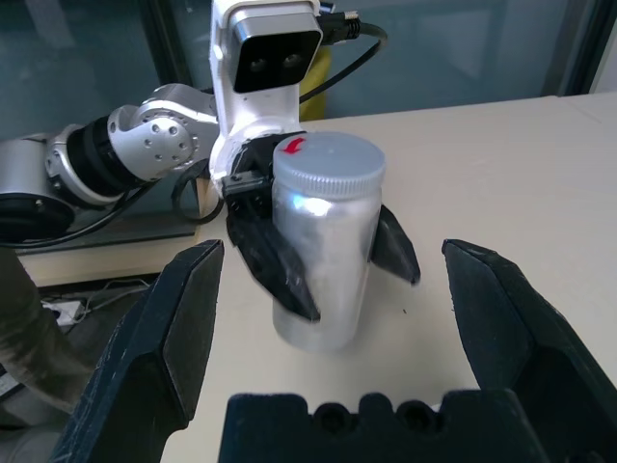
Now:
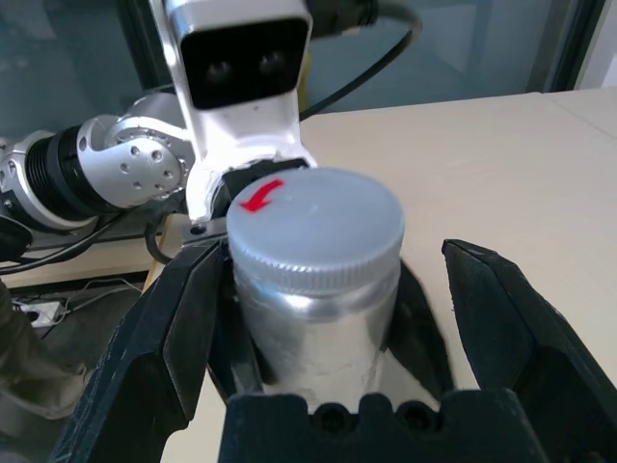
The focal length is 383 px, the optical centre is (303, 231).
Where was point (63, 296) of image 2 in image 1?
[83, 296]
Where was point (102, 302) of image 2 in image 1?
[121, 302]
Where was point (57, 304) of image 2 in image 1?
[78, 303]
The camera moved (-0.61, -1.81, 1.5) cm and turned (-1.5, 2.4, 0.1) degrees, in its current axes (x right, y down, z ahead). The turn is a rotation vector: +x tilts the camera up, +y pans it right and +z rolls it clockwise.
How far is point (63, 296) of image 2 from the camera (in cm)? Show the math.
In image 1: (83, 296)
Lens distortion: small
Without the rotation = (83, 296) rotated by (1.5, -2.4, -0.1) degrees = (62, 288)
Parallax in y = 288 − 296 = -8 px, too small to triangulate
Depth by eye ≈ 86.7 cm
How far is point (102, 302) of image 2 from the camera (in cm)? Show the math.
In image 1: (121, 302)
Lens distortion: small
Without the rotation = (121, 302) rotated by (1.5, -2.4, -0.1) degrees = (102, 293)
Parallax in y = 293 − 302 = -9 px, too small to triangulate
Depth by eye ≈ 89.3 cm
